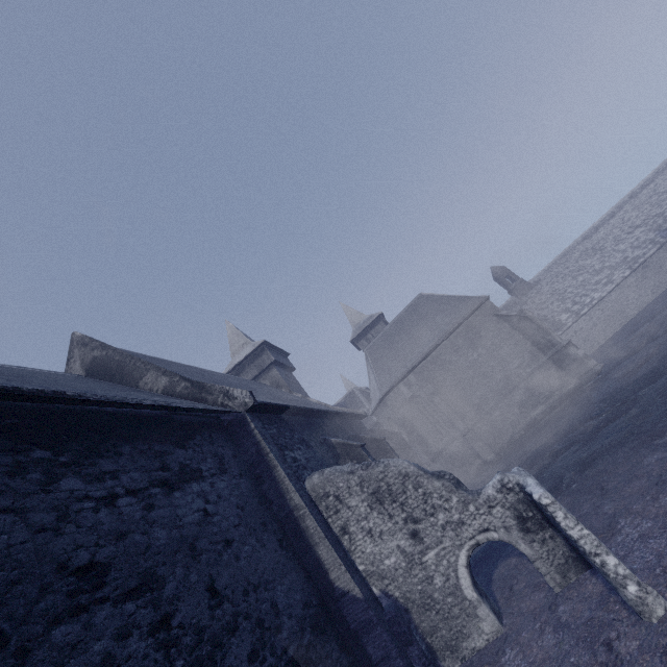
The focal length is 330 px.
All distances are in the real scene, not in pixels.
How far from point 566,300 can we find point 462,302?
16.3 m

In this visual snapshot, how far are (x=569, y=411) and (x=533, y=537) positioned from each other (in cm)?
1386

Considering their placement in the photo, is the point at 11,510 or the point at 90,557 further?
the point at 90,557

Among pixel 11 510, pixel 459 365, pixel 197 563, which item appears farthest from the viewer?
pixel 459 365

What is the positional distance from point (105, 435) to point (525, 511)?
7946mm

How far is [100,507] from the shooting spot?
15.1 ft

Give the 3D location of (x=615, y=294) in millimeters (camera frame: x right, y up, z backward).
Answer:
(25439, 3527, -30094)

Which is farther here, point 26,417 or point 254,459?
point 254,459

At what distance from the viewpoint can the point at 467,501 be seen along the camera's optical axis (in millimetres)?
7082

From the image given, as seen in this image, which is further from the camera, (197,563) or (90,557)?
(197,563)

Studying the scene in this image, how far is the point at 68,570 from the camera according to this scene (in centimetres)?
379

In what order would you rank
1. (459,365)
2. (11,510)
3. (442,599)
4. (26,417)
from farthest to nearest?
1. (459,365)
2. (442,599)
3. (26,417)
4. (11,510)

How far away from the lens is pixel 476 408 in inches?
862

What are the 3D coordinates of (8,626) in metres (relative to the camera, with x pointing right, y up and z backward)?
(-3.02, -2.73, -3.11)

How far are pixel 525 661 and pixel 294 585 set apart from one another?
13.5ft

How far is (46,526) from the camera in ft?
12.9

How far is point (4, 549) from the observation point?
137 inches

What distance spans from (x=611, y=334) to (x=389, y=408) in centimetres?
2166

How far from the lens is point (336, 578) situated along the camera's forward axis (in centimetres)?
717

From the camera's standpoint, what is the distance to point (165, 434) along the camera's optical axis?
676cm

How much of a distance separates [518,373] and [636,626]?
1840 cm

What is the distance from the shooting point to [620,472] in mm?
8242

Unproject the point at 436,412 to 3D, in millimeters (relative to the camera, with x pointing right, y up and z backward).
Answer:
(7080, -5427, -23000)
